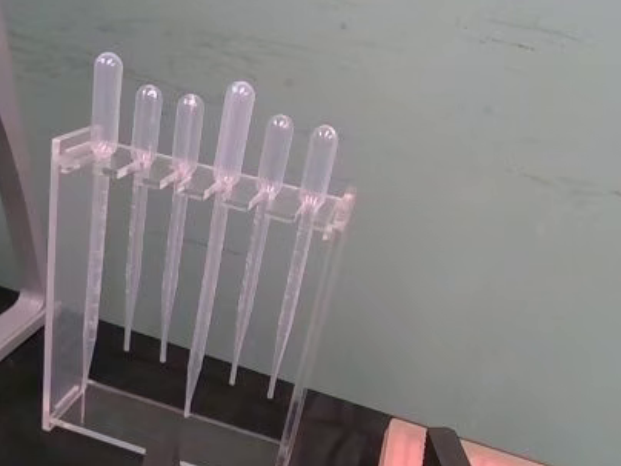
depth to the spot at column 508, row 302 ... 0.715 metres.
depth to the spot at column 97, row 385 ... 0.406 metres.
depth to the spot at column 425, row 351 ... 0.763 metres.
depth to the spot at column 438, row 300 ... 0.734 metres.
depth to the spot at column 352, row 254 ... 0.734 metres.
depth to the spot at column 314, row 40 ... 0.655 metres.
